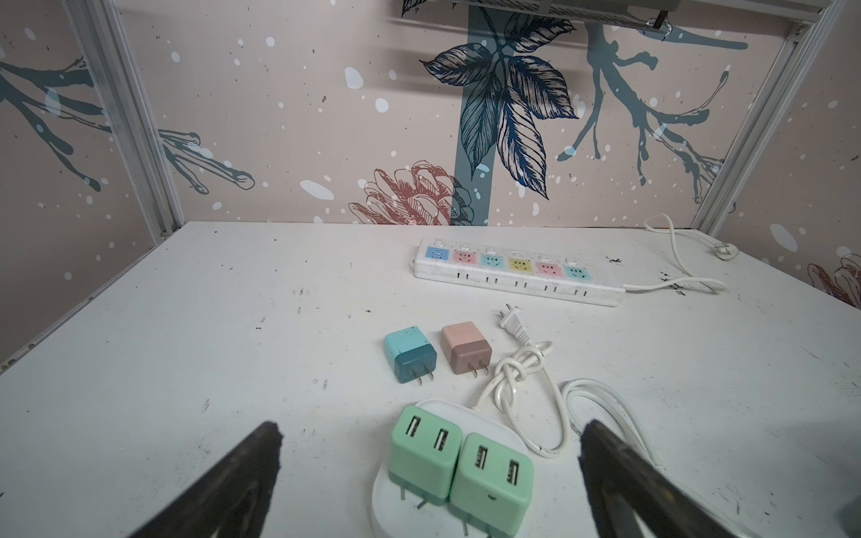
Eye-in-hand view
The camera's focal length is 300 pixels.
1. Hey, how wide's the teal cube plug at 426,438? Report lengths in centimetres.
3.9
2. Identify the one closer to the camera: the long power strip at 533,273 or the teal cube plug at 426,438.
teal cube plug
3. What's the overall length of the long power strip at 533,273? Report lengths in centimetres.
29.7
